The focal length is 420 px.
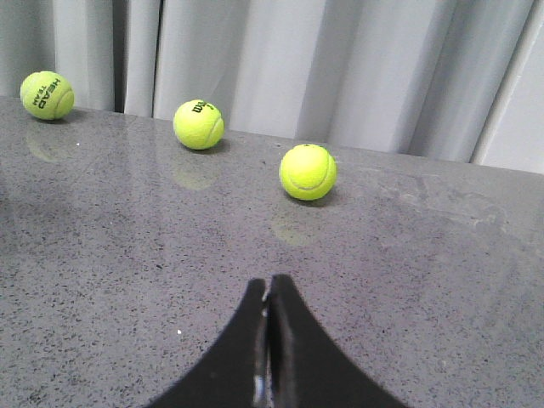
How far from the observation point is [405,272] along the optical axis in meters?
0.40

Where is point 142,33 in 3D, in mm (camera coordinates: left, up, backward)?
(184, 234, -614)

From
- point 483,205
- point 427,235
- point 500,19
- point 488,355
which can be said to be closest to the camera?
point 488,355

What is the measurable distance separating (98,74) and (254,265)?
44.0 centimetres

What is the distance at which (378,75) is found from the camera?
2.119 ft

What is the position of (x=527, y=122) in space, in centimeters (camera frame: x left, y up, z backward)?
(-40.7, 11.3, -66.6)

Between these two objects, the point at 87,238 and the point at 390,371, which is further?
the point at 87,238

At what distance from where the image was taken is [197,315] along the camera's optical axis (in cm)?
31.5

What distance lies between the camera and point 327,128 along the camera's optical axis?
697 millimetres

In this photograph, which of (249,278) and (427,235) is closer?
(249,278)

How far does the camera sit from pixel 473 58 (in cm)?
63.4

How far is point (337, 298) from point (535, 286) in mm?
212

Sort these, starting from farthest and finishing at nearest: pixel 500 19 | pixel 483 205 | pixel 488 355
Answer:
1. pixel 500 19
2. pixel 483 205
3. pixel 488 355

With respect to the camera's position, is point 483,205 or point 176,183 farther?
point 483,205

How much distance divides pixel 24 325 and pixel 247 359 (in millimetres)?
271

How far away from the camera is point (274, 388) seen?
0.10 m

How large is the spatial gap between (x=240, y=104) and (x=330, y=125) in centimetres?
15.2

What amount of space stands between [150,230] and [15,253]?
4.31 inches

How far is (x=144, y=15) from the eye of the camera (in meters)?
0.60

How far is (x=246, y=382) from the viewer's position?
6.7 cm

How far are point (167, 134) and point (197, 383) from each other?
58.2cm

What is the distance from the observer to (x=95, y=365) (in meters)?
0.27

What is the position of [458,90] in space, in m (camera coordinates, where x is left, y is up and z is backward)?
(-0.297, 0.162, -0.661)
